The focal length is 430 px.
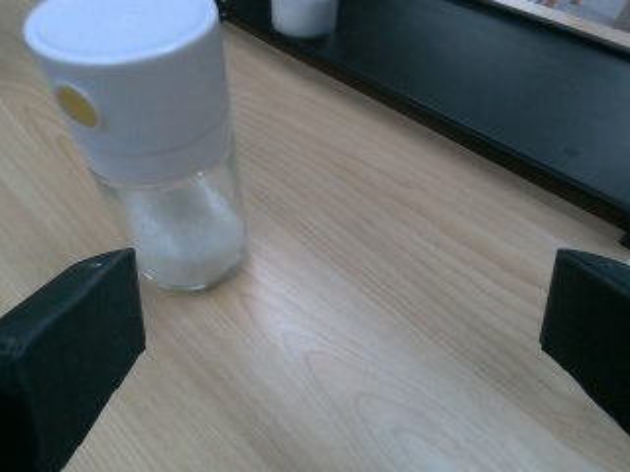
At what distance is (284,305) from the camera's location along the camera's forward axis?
21.8 cm

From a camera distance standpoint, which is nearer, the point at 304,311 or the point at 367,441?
the point at 367,441

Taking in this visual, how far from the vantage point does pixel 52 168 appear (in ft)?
0.898

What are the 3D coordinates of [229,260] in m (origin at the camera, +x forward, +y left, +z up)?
(0.210, 0.042, -0.012)

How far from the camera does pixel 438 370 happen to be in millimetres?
200

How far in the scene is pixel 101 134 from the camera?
0.441ft

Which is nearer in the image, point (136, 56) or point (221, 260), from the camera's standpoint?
point (136, 56)

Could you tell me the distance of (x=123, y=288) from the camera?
0.081 meters

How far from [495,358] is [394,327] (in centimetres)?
4.9

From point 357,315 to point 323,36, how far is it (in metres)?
0.267

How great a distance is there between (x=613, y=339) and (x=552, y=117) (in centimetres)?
28.5

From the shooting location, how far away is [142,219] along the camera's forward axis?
6.70 inches

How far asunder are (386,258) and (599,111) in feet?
0.705

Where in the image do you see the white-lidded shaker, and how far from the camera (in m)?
(156, 148), 0.141 m

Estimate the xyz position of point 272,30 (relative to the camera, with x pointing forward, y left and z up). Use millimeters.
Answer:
(371, 37, 180)

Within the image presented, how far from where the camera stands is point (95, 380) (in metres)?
0.072

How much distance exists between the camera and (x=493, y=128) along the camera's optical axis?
300 mm

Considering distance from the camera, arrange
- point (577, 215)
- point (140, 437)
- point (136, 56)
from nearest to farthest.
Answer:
point (136, 56)
point (140, 437)
point (577, 215)
